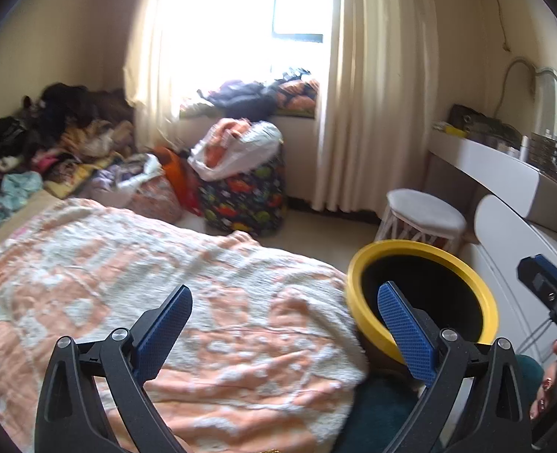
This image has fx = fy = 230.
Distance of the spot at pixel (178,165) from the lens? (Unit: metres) 1.438
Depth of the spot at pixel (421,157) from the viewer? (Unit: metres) 1.079
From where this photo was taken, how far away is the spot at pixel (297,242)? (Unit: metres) 1.259
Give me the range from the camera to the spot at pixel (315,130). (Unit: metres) 1.183
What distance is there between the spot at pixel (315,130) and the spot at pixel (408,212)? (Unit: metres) 0.728
